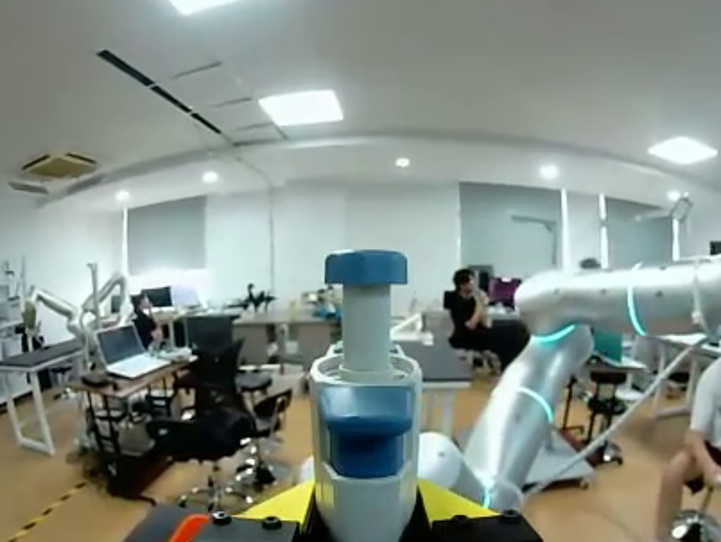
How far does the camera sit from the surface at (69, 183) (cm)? 373.4 cm
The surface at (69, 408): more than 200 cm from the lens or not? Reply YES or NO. YES
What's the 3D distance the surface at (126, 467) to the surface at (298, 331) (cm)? 225.3 cm
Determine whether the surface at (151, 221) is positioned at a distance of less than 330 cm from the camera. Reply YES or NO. NO
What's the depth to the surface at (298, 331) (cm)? 392.2 cm
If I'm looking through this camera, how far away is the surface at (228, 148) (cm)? 373.8 cm
